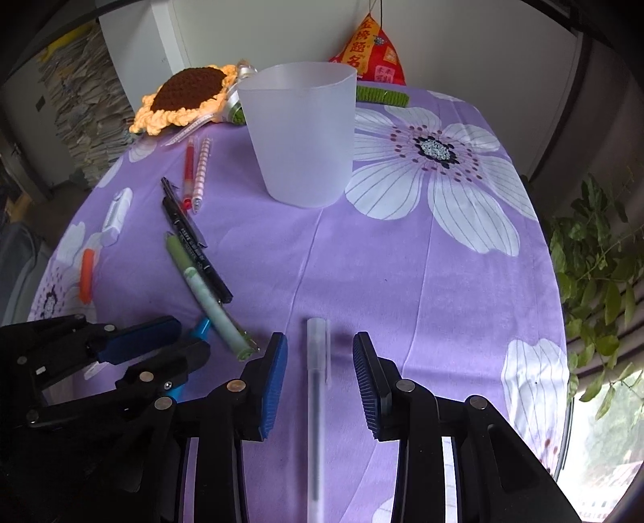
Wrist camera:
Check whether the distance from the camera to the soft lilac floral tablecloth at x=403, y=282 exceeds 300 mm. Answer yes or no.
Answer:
No.
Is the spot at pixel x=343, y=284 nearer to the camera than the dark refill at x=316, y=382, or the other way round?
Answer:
Checking the dark refill at x=316, y=382 against the spot at pixel x=343, y=284, the one with less depth is the dark refill at x=316, y=382.
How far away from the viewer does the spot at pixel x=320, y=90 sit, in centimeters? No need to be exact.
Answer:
In this image, the depth of the spot at pixel x=320, y=90 is roughly 10 cm.
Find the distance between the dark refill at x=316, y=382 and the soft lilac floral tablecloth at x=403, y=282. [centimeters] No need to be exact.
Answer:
The segment joining the dark refill at x=316, y=382 and the soft lilac floral tablecloth at x=403, y=282 has a length of 8 cm.
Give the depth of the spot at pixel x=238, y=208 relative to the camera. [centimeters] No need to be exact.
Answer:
The distance from the camera to the spot at pixel x=238, y=208 is 19 cm.
